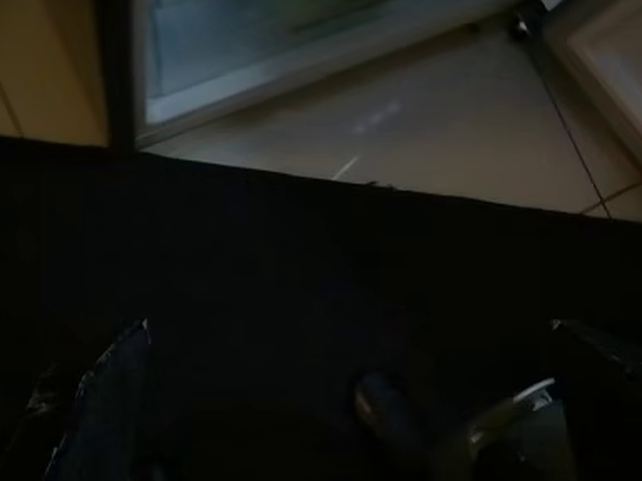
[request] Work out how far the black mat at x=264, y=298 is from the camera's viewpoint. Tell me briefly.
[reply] Roughly 27.2 inches from the viewpoint.
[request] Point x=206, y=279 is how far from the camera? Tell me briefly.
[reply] Maybe 26.7 inches.
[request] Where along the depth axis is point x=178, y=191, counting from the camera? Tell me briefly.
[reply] I'd estimate 27.1 inches.
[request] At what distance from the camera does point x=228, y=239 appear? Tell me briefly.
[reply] About 27.3 inches.
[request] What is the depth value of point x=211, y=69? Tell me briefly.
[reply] 24.0 inches, roughly.
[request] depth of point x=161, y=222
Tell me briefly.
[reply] It's about 26.7 inches away.
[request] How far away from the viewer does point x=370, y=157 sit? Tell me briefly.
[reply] Estimated at 29.8 inches.
